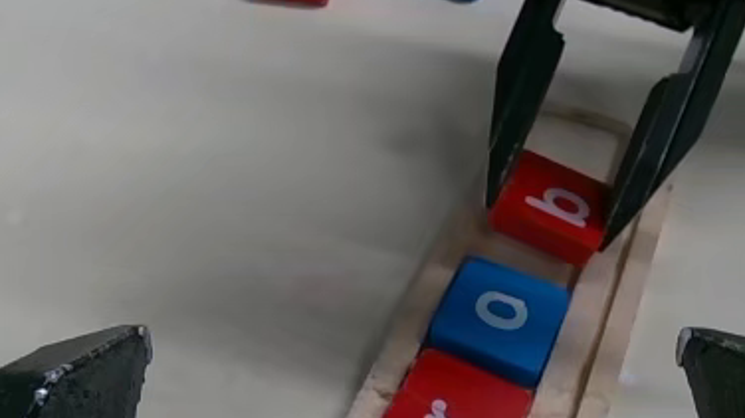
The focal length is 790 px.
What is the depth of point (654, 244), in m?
0.25
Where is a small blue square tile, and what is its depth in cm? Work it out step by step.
Location: (500, 315)
Opposite edges: (447, 295), (554, 342)
Apparent size = sqrt((554 - 447)**2 + (342 - 295)**2) = 117 px
Physical size ~ 3.2 cm
Depth = focal length * physical size / apparent size = 790 * 3.2 / 117 = 21.6 cm
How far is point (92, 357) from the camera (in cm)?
8.5
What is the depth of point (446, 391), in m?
0.20
